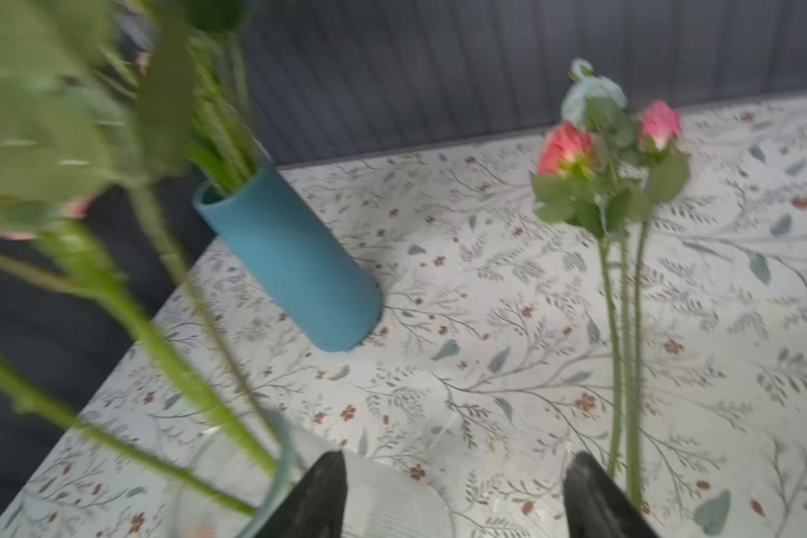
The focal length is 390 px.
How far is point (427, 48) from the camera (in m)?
0.599
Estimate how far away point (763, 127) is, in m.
0.462
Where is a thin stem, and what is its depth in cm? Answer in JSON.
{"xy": [604, 246], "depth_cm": 42.8}
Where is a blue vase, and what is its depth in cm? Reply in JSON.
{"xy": [267, 225], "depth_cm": 34.4}
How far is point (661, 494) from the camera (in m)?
0.283
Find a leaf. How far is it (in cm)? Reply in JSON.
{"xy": [711, 514], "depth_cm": 26.6}
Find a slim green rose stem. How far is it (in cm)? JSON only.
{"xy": [69, 244], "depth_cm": 12.5}
